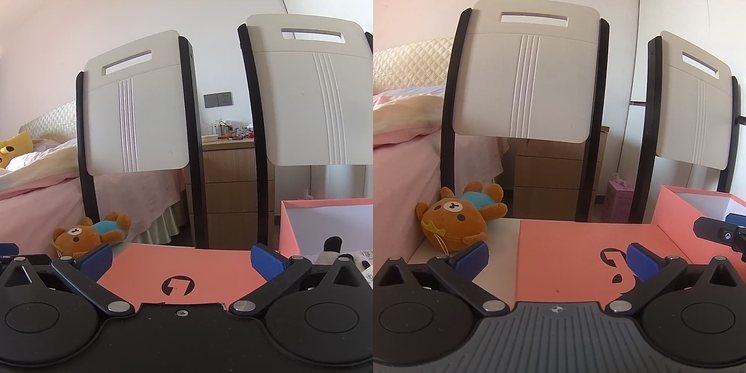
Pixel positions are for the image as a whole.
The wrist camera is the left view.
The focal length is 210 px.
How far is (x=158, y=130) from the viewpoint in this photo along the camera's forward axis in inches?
18.38

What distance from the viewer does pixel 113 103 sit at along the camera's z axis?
0.492 m

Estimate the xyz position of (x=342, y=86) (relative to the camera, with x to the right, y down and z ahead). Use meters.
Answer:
(0.319, -0.207, 0.313)

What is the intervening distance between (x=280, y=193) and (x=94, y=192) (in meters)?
1.094

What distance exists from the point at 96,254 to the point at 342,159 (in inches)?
17.21

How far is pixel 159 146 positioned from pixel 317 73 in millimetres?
382

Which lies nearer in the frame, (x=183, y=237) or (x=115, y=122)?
(x=115, y=122)

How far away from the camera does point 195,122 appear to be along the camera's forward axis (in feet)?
1.423

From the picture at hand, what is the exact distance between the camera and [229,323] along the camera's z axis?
49 mm

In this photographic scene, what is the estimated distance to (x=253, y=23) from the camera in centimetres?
34.6

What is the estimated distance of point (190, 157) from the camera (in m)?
0.449

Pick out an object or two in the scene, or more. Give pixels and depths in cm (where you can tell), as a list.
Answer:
- black-and-white plush toy (333,249)
- bear (89,235): 44.3 cm
- box (338,202): 33.1 cm

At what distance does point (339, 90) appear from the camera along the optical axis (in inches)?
12.49

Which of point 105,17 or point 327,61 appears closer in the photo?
point 327,61

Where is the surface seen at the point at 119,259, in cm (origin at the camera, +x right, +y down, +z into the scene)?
(-13.5, 14.5, 39.4)

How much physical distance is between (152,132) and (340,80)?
43.3cm

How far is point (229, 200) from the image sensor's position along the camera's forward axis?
0.956 metres

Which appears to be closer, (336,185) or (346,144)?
(346,144)
